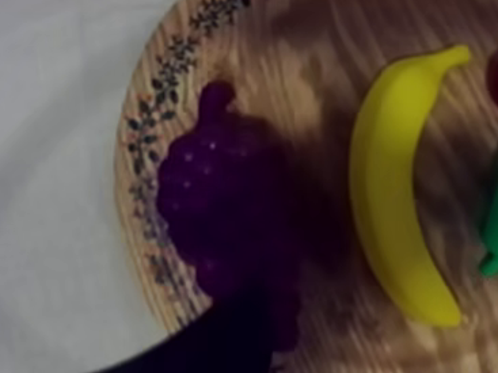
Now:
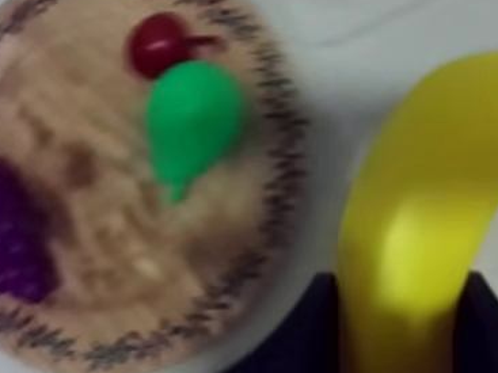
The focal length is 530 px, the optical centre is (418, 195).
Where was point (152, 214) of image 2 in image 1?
[454, 275]
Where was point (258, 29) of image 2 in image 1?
out of view
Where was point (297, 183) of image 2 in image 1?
out of view
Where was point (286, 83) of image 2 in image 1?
out of view
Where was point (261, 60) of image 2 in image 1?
out of view
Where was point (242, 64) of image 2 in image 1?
out of view
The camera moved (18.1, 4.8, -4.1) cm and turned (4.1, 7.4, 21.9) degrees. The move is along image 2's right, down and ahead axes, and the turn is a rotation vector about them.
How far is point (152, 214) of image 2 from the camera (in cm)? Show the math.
Same point in image 1: (454, 275)
Lens distortion: too large to triangulate
Depth ≈ 32.7 cm
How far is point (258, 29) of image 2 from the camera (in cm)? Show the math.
Same point in image 1: out of view, so can't triangulate
Depth ≈ 35.0 cm
